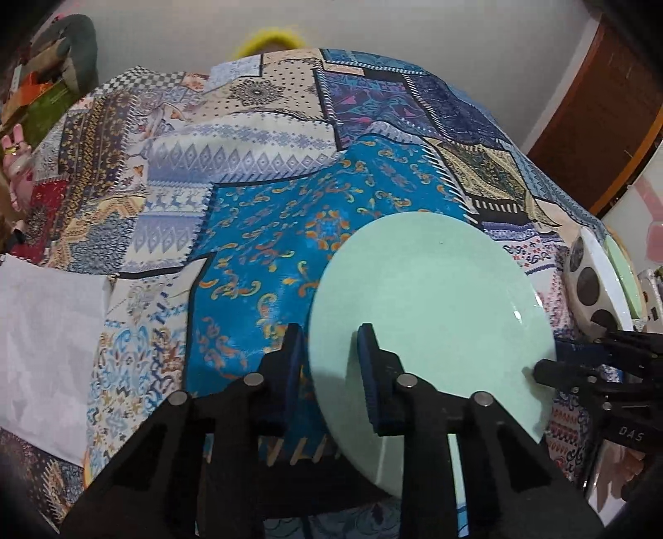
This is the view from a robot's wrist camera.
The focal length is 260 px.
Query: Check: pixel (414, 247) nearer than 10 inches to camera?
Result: Yes.
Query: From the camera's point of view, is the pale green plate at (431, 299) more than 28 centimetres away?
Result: No.
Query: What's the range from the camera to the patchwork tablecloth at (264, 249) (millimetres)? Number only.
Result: 156
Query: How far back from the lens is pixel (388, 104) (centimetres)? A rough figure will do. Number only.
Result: 32
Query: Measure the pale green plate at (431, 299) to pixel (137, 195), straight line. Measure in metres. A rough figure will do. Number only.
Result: 0.44
